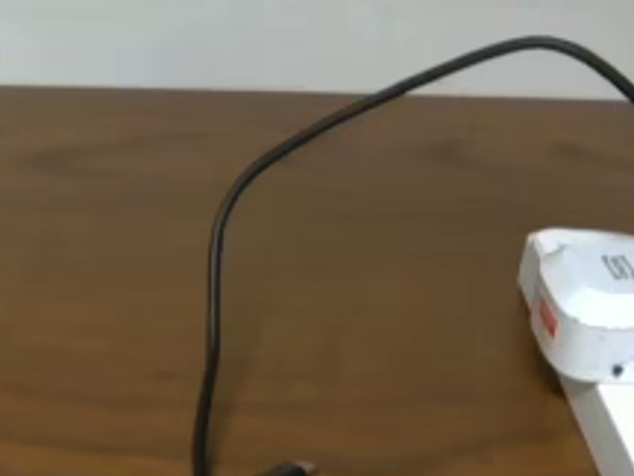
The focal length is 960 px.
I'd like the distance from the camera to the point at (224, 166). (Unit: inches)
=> About 20.3in.
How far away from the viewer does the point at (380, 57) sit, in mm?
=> It's 599mm away.
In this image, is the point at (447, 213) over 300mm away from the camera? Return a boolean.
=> true
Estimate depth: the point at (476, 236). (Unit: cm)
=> Maybe 46.8cm.
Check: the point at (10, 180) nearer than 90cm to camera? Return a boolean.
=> true
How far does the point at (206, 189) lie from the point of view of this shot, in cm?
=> I'd estimate 49.3cm.
